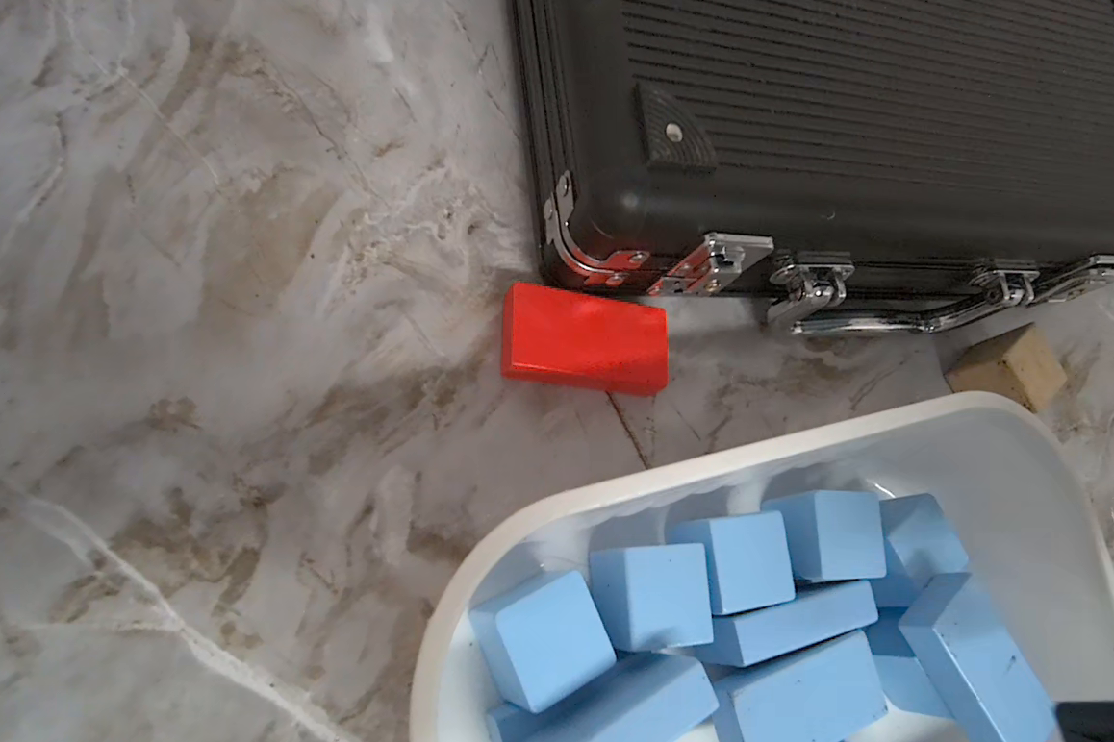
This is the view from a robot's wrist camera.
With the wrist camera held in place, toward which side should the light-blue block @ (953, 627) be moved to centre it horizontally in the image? left
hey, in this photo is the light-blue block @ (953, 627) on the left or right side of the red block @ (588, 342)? right
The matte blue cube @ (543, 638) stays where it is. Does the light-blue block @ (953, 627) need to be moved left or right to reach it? left
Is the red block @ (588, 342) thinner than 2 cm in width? no
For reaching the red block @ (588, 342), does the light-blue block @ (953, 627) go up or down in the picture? up
